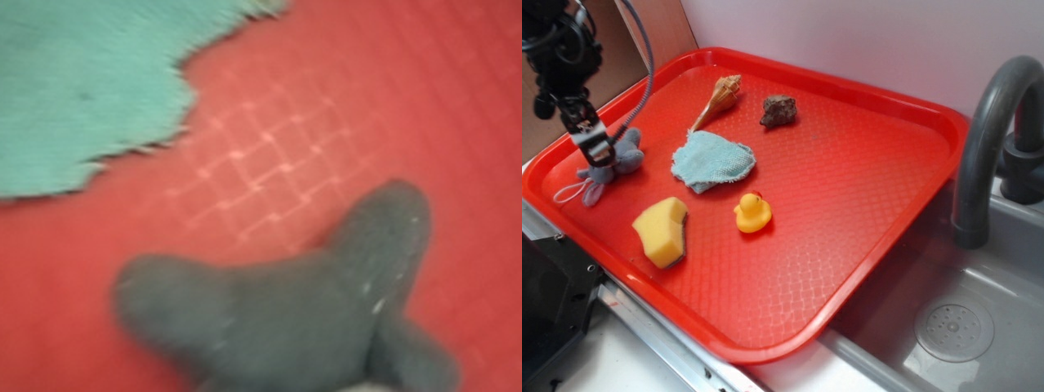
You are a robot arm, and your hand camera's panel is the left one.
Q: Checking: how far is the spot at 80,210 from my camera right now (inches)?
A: I'd estimate 4.9 in.
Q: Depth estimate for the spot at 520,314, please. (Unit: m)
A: 0.131 m.
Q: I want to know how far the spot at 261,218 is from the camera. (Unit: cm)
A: Close to 12.7 cm.
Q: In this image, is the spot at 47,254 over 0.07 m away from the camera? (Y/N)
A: Y
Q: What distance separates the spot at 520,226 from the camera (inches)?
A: It's 5.3 in away.
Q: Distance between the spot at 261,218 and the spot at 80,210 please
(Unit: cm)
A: Approximately 4.0 cm.
